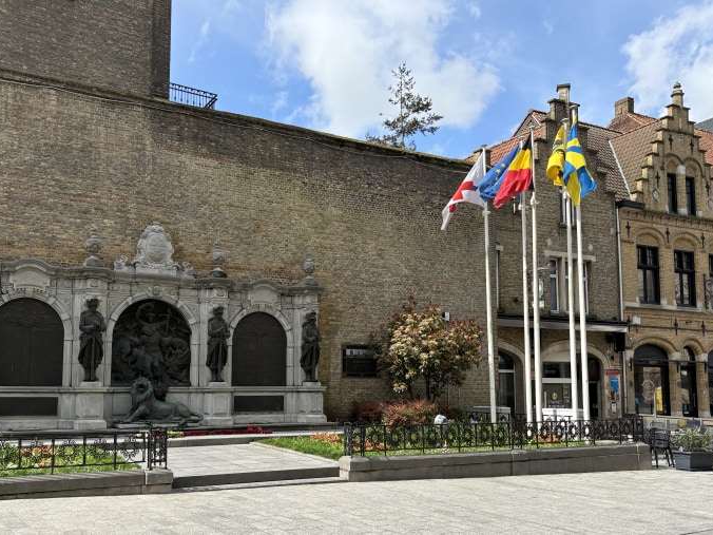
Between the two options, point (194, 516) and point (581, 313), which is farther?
point (581, 313)

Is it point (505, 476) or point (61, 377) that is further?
point (61, 377)

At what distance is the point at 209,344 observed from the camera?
757 inches

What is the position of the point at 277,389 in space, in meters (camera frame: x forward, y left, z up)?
(20.35, 1.97, -3.07)

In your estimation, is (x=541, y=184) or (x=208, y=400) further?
(x=541, y=184)

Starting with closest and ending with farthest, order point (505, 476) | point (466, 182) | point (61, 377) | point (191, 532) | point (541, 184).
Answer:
point (191, 532) < point (505, 476) < point (61, 377) < point (466, 182) < point (541, 184)

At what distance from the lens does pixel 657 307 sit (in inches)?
1180

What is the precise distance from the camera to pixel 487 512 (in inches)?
419

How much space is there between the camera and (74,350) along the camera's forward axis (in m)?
17.6

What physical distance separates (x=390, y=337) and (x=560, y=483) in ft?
28.8

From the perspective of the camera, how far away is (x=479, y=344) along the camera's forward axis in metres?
21.9

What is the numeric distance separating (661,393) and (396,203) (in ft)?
43.9

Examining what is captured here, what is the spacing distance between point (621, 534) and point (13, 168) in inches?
567

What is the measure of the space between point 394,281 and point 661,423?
845 cm

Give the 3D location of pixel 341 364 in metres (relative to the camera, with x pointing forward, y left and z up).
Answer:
(21.79, 0.41, -2.60)

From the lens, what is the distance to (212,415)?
19012mm

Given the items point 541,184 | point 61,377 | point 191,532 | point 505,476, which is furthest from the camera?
point 541,184

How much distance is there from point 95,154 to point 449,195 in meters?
10.6

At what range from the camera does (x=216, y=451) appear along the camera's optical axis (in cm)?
1591

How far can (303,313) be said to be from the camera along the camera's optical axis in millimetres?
20786

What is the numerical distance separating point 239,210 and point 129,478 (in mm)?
10602

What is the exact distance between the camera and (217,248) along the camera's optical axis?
65.3 ft

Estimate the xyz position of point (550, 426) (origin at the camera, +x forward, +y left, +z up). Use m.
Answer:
(16.43, -3.85, -3.17)
